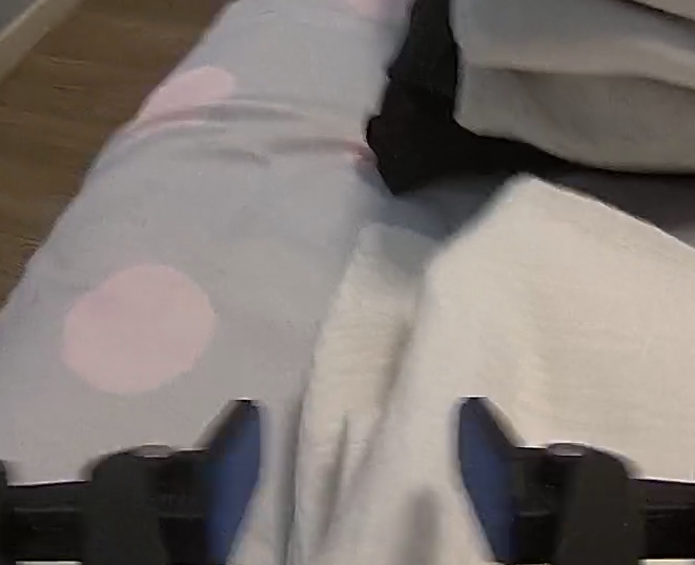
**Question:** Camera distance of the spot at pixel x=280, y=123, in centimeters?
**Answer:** 43.1

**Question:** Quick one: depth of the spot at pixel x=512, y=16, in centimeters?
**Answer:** 26.4

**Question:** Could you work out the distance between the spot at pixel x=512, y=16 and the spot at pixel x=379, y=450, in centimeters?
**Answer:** 15.9

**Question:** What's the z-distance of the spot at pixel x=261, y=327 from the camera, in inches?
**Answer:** 13.3

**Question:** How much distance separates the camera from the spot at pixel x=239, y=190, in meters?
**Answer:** 0.395

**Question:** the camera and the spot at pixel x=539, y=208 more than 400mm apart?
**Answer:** no

